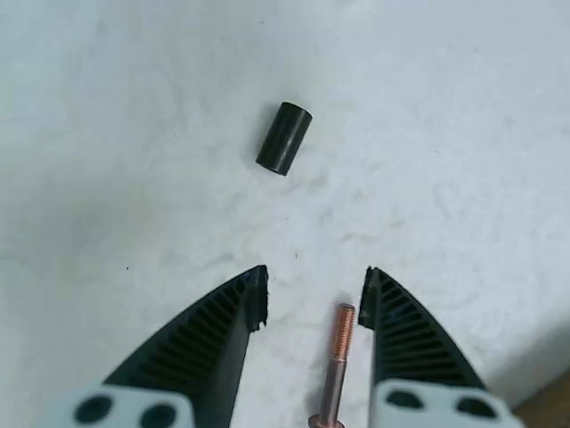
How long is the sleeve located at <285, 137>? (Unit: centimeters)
3.4 centimeters, roughly.

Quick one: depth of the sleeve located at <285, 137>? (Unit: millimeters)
The depth is 199 millimeters.

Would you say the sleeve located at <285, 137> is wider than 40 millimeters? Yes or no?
No

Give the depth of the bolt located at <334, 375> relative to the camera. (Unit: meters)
Close to 0.218 meters.

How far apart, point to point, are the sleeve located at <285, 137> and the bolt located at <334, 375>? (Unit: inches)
It comes to 5.1 inches.

